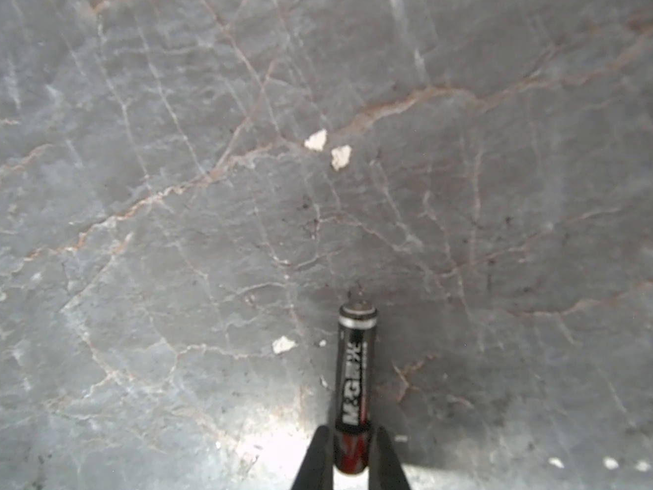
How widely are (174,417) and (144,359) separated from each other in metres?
0.02

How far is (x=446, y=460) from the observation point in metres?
0.09

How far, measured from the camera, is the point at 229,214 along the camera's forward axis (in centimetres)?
9.5

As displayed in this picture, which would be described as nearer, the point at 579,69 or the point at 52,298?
the point at 579,69

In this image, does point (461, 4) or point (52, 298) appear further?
point (52, 298)

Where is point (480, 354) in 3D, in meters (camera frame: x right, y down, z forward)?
(0.041, 0.028, 0.085)

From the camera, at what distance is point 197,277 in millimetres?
100

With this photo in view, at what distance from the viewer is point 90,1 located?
9.5cm

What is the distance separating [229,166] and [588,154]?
0.09 meters

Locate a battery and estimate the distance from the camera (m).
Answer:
(355, 365), 0.089 m

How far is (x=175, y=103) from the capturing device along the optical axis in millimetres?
94

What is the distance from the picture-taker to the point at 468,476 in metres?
0.09

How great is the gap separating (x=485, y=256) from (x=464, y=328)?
1.9cm

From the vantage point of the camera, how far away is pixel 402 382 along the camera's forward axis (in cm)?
9.0

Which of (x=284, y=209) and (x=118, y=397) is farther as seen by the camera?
(x=118, y=397)

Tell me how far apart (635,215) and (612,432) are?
0.05 metres

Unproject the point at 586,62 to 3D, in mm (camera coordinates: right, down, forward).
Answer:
(59, -39, 72)

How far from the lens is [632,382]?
77 mm
